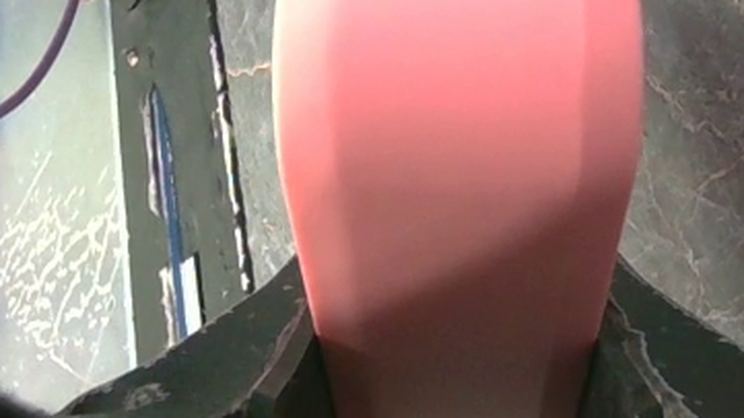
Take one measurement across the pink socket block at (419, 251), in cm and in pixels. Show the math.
Actual size ≈ 2.8 cm
Edge pixels: (299, 251), (615, 251)
Size in the image = 615 − 299 = 316 px
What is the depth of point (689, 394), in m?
0.07
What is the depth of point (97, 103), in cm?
53.5
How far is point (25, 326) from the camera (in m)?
0.60
